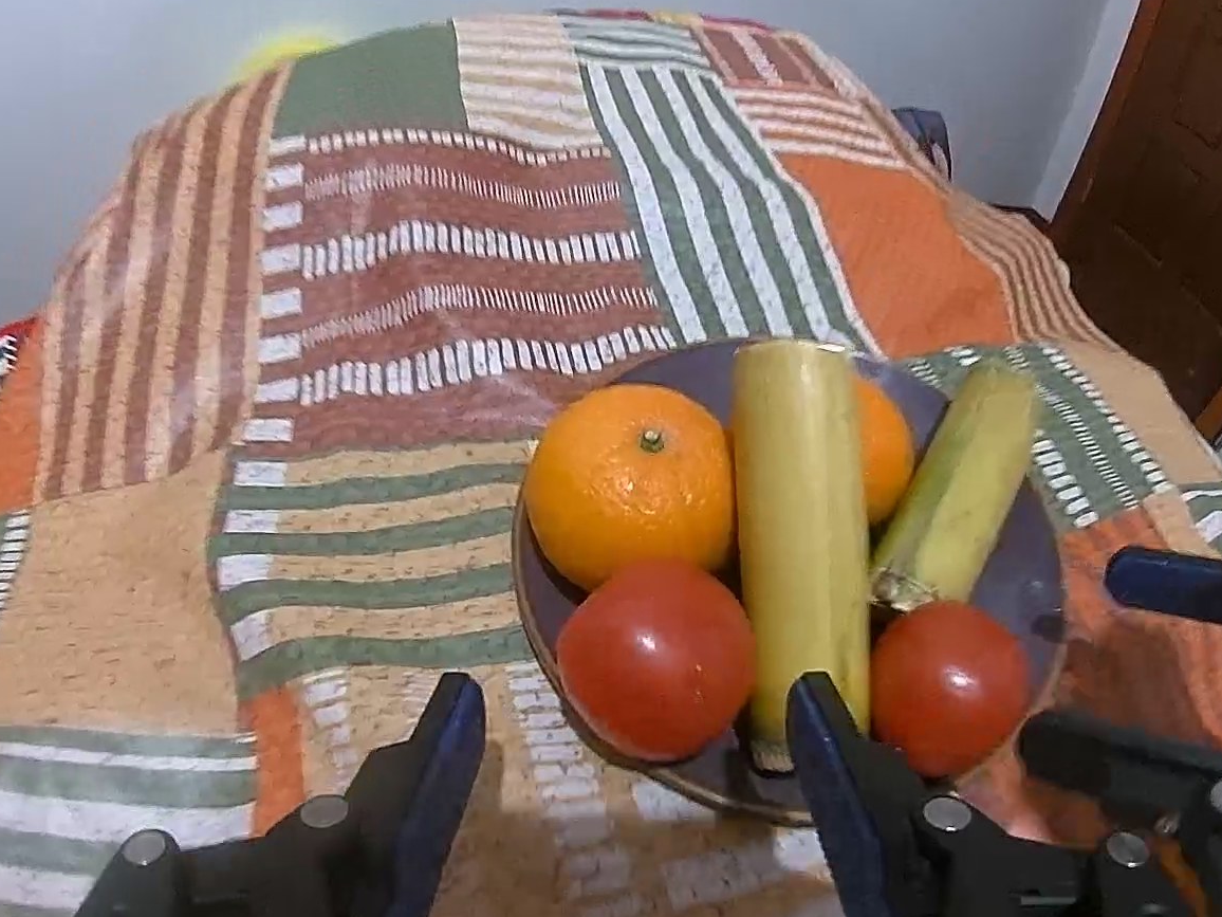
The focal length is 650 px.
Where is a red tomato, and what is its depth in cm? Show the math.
Pixel: (658, 652)
Edge pixels: (586, 720), (735, 598)
Span in the image = sqrt((735 - 586)**2 + (720 - 598)**2) = 193 px
Physical span ~ 4.5 cm
Depth = focal length * physical span / span in the image = 650 * 4.5 / 193 = 15.2 cm
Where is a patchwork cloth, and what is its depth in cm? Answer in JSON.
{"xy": [217, 542], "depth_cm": 19.1}
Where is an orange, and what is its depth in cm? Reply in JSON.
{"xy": [887, 442], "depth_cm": 19.8}
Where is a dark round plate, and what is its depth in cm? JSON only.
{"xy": [1021, 589], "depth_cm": 19.7}
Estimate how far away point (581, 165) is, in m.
0.33
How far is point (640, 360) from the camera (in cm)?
27.5
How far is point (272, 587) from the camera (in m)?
0.18
